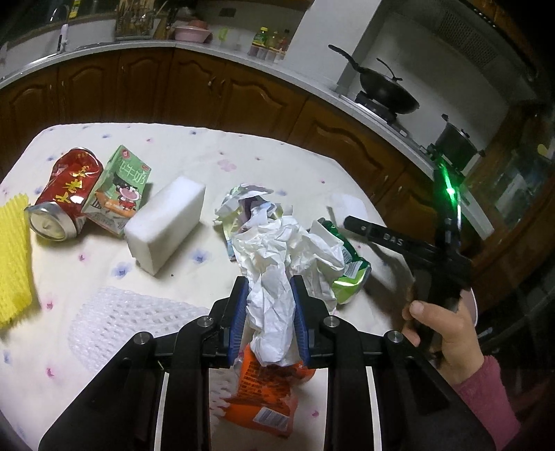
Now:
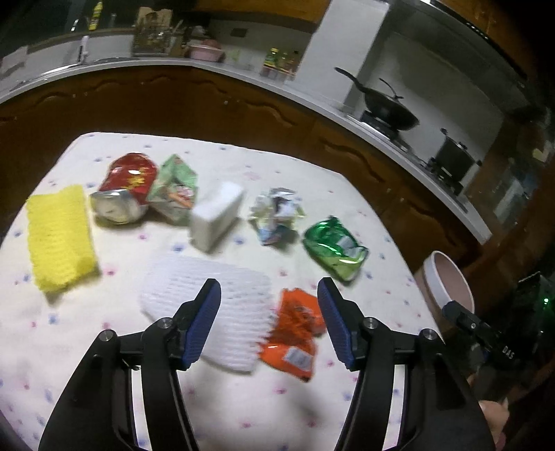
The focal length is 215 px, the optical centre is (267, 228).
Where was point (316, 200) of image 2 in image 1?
[304, 193]
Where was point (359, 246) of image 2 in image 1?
[358, 260]
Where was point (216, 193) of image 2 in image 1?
[162, 197]
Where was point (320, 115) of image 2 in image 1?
[312, 94]
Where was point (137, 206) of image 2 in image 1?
[71, 220]
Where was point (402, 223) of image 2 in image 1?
[400, 213]
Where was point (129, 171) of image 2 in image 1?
[70, 172]
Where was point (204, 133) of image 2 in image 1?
[187, 117]
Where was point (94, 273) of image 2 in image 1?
[34, 306]
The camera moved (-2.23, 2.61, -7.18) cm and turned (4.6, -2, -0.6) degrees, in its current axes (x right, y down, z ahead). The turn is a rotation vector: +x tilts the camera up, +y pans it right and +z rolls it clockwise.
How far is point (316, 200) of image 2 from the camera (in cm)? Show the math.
In image 1: (304, 193)
Lens distortion: small
With the camera's turn undone = (304, 193) rotated by (-4.6, 2, 0.6) degrees = (312, 211)
Shift in y = 211 − 200 = 11 px
Pixels from centre = 211 − 228 = -17 px
Depth = (focal length × move down − pixels from centre × move ahead) ÷ shift = (215 × 2.61 − (-17) × (-7.18)) ÷ 11 = (561.15 − 122.06) ÷ 11 = 439.09 ÷ 11 = 39.9 cm
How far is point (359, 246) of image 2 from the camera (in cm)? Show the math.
In image 1: (358, 260)
Lens distortion: too large to triangulate
Estimated depth ≈ 27.8 cm
